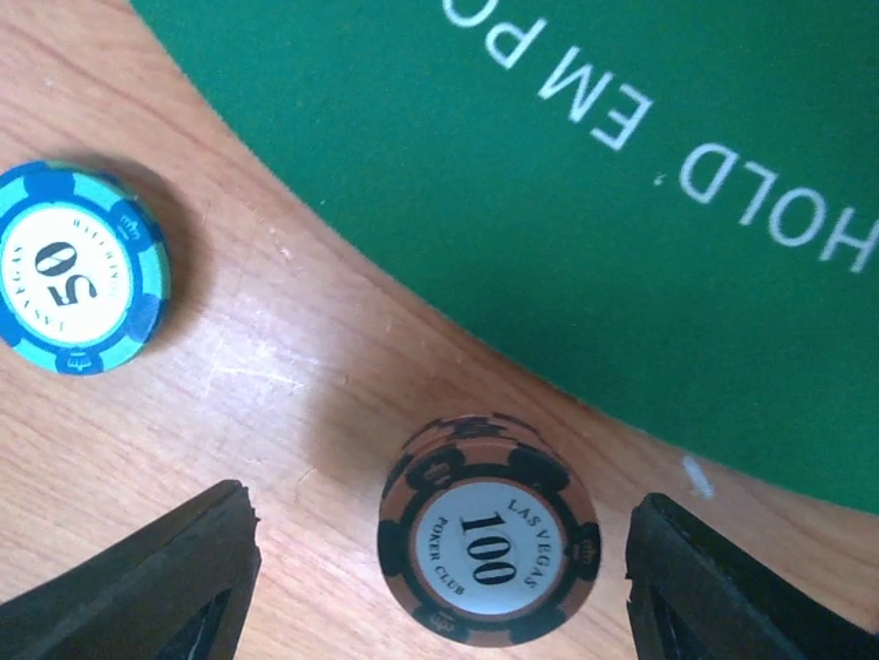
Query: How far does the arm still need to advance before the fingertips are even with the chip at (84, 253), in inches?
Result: 1 inch.
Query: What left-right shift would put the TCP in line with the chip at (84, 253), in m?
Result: Left: 0.07 meters.
